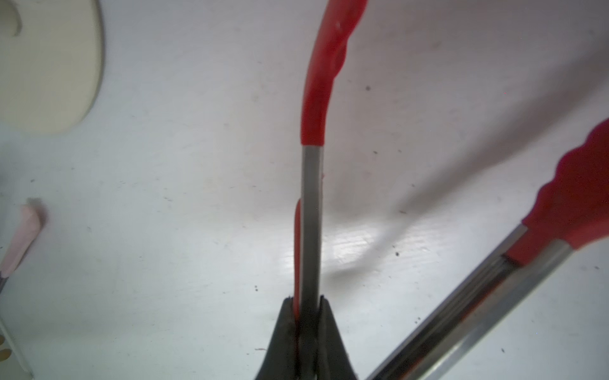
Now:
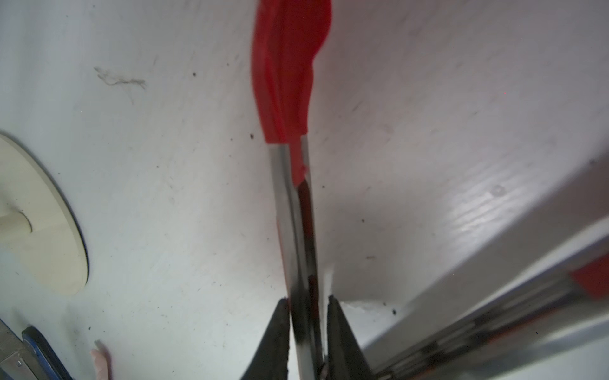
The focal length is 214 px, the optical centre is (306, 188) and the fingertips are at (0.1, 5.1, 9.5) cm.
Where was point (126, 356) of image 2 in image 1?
[76, 227]
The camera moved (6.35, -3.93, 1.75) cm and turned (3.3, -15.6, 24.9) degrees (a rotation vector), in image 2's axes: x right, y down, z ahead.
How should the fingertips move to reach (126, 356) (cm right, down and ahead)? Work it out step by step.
Match in image 1: (76, 227)
Lens distortion: small
With the camera's turn undone = (76, 227) rotated by (-3.3, 15.6, -24.9) degrees = (202, 297)
Parallax in x = 202 − 126 = 76 px
Pixels from centre = 202 − 306 = -104 px
Depth = (focal length × move right − pixels from centre × move ahead) / parallax = (214 × 6.35 − (-104) × 1.75) / 76 = (1358.9 − (-182)) / 76 = 1540.9 / 76 = 20.3 cm
Right of the camera ≈ -17.1 cm
Down from the camera ≈ 14.9 cm
Offset = (right, down, depth) − fingertips = (-17.1, 14.9, 20.3) − (0.1, 5.1, 9.5) = (-17.2, 9.8, 10.8) cm
Between the fingers? no
